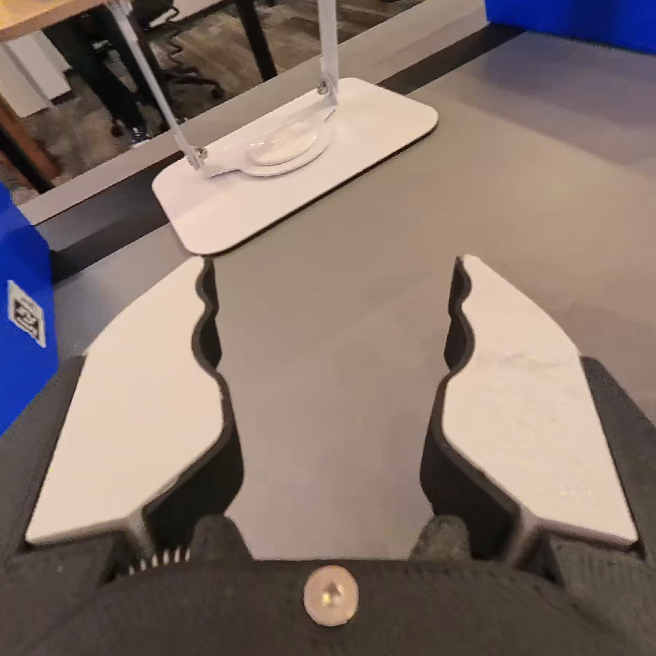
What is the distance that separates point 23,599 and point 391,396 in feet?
0.536

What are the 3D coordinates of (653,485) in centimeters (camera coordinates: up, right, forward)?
(-2.3, 4.8, 6.6)

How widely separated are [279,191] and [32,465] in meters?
0.287

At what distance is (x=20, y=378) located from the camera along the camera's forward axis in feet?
0.741

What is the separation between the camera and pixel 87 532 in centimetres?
6.2

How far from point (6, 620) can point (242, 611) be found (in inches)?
1.10

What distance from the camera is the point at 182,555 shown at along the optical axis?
7.3 centimetres

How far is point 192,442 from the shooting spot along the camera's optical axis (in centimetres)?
7.3

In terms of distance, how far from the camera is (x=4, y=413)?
197 mm

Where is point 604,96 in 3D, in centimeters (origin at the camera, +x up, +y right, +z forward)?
(16.8, 20.0, 29.7)

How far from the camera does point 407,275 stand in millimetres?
246

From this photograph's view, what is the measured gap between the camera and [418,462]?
18.4cm

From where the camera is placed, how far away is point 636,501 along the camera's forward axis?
6.4 centimetres

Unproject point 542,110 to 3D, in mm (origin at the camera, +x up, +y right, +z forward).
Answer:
(162, 159, 306)

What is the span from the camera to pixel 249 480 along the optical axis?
0.656ft
